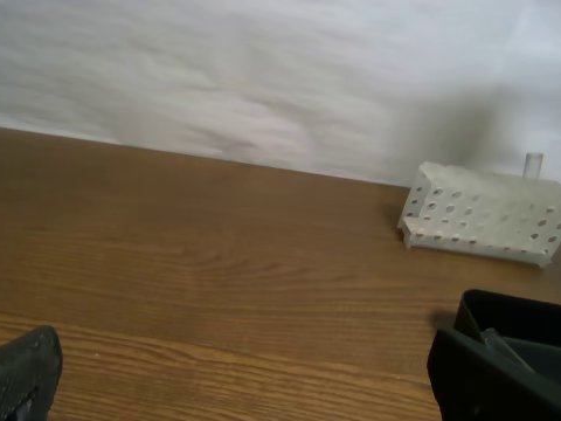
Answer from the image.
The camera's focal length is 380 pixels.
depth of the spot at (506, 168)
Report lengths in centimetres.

64.4 centimetres

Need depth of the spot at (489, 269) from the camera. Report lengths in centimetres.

48.0 centimetres

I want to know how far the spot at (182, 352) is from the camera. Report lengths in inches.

11.6 inches

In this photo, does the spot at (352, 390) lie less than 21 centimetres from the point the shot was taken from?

No

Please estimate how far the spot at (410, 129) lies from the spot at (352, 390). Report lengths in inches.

17.2 inches

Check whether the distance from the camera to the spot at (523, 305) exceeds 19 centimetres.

Yes

